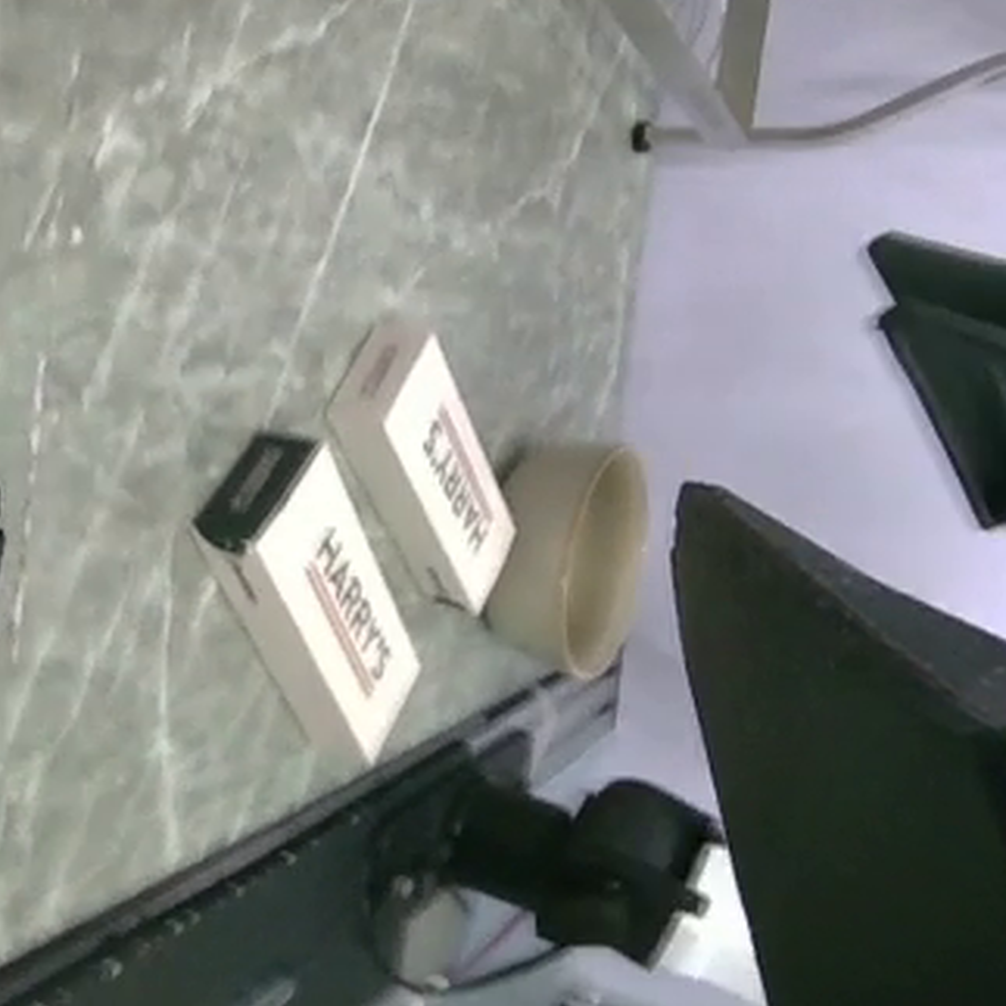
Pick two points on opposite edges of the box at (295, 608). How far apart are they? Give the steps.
True size ≈ 6.4 cm
Edges: (250, 631), (378, 567)
Apparent size = √((378 - 250)² + (631 - 567)²) = 143 px
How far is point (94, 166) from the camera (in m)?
0.414
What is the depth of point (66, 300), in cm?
41.1
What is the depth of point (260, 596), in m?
0.497
